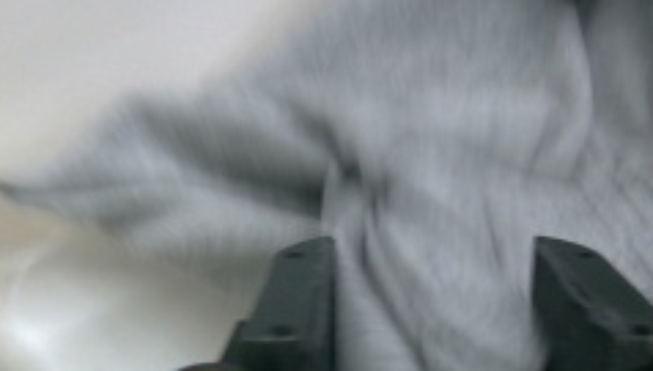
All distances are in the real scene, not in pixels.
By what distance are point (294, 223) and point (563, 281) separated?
4.15 inches

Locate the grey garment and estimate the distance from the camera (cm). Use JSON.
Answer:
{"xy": [492, 160], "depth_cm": 19.0}

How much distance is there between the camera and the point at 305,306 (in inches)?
3.21

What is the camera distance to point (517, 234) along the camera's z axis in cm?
17.3

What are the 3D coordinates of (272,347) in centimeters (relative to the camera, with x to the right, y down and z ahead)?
(-0.6, 2.0, 7.2)

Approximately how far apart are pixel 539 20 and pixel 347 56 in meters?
0.065

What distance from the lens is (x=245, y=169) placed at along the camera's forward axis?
0.189 metres

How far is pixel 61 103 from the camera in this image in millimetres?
194

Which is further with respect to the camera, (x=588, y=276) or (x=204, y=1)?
(x=204, y=1)

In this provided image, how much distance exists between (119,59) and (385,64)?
0.084 m

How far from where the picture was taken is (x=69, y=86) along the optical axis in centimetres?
19.4

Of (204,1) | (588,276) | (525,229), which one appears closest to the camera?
(588,276)

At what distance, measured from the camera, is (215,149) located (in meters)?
0.189

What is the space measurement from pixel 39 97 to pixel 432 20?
0.406ft

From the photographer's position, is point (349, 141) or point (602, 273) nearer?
point (602, 273)

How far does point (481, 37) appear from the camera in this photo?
7.83 inches

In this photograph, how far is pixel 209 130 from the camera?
189 millimetres

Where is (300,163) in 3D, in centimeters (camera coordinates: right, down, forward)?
(-0.7, -0.6, 18.7)
